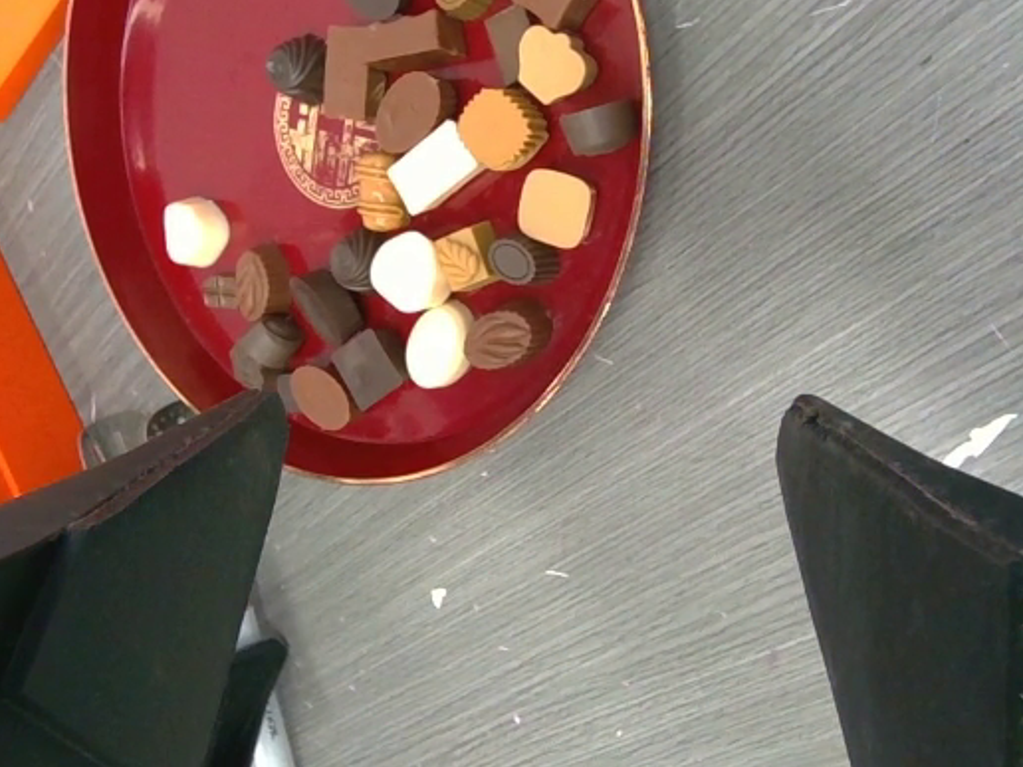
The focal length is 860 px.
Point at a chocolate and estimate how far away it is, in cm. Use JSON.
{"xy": [524, 258], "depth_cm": 31.6}
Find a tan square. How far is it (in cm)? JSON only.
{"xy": [554, 213], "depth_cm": 31.2}
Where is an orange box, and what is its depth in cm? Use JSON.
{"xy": [4, 397], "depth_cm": 46.5}
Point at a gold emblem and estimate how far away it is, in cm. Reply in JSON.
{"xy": [320, 139], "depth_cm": 37.0}
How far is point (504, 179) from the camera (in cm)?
32.9
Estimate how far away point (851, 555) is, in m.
0.115
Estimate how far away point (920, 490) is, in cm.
9.8
